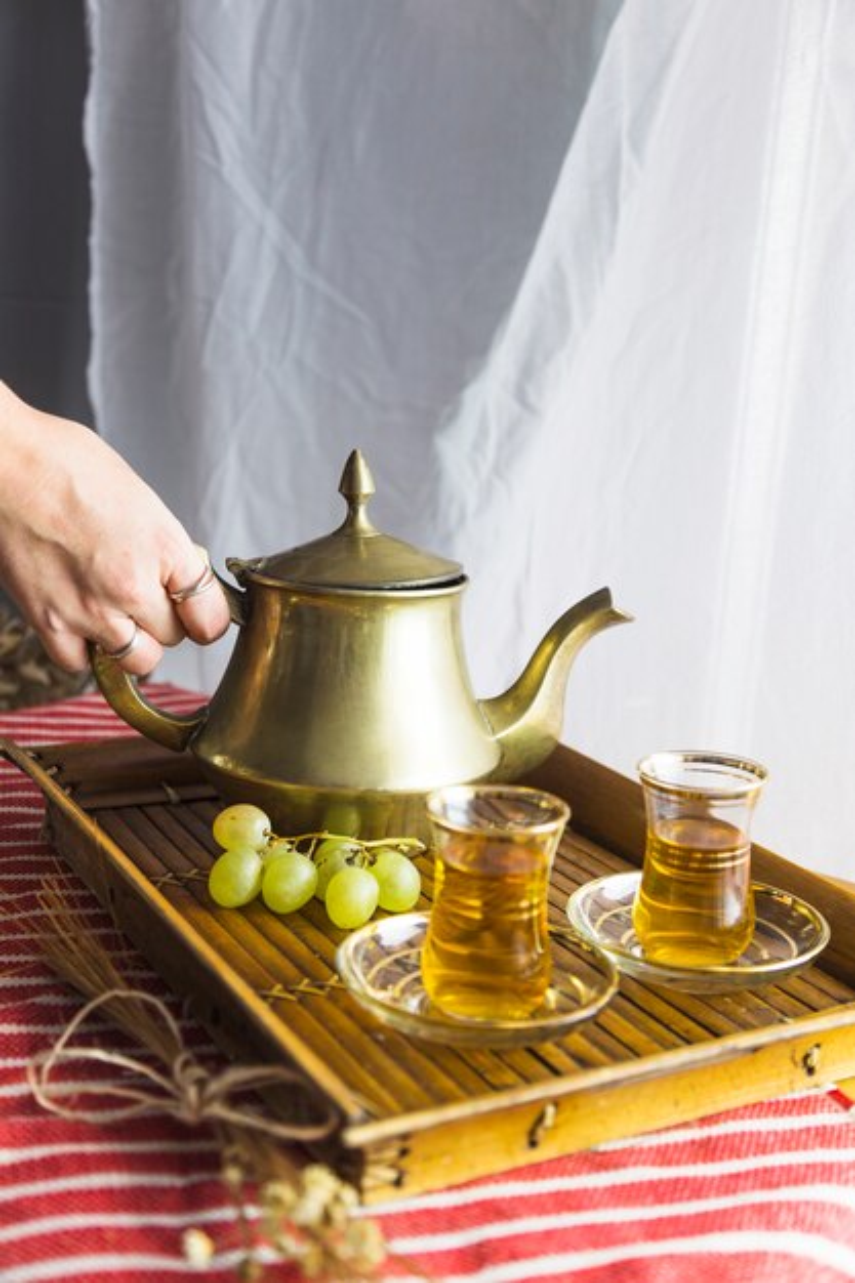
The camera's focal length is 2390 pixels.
The estimate for the length of the teapot lid is 10 cm.
The vector from the tea glass at (491, 900) to the bunch of green grapes at (310, 870) has a length of 13 cm.
Lengthwise, the glass saucer at (413, 1011) comes in at around 11 cm.
The brass teapot has a width of 23 cm.
The direct distance between the brass teapot at (357, 685) and the dried plant sprig at (245, 1148) works out to 28 cm.
The longest measurement of the tea glass at (491, 900) is around 9 cm.
The camera is separated from the teapot lid by 109 cm.
To grasp the dried plant sprig, the gripper must open about 6 cm.
